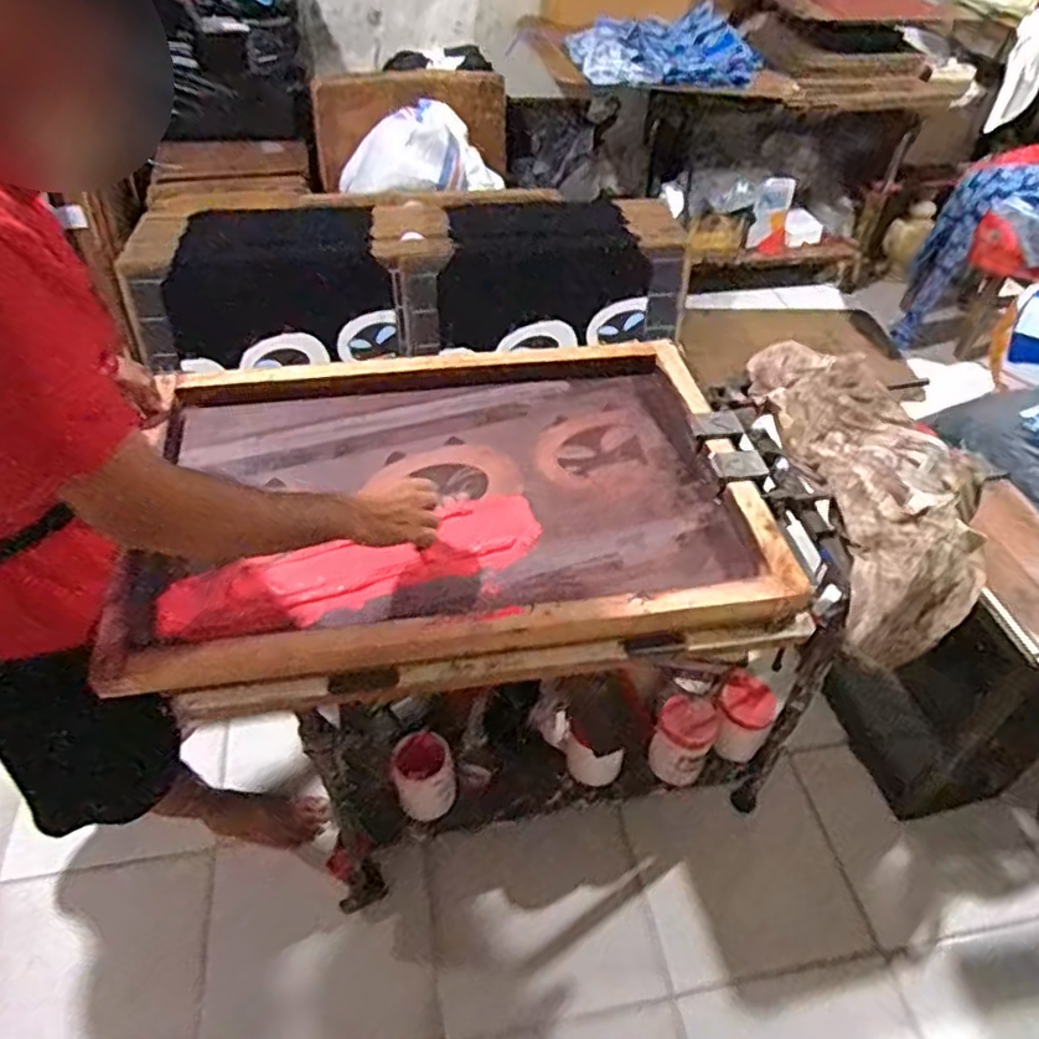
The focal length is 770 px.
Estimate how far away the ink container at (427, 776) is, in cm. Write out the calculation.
Opposite edges: (423, 730), (423, 824)
True size ≈ 16.6 cm
Size in the image = 824 - 730 = 94 px
Depth = focal length * true size / size in the image = 770 * 16.6 / 94 = 136.0 cm
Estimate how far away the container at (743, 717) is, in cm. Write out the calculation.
Opposite edges: (743, 669), (743, 764)
True size ≈ 17.7 cm
Size in the image = 764 - 669 = 95 px
Depth = focal length * true size / size in the image = 770 * 17.7 / 95 = 143.5 cm
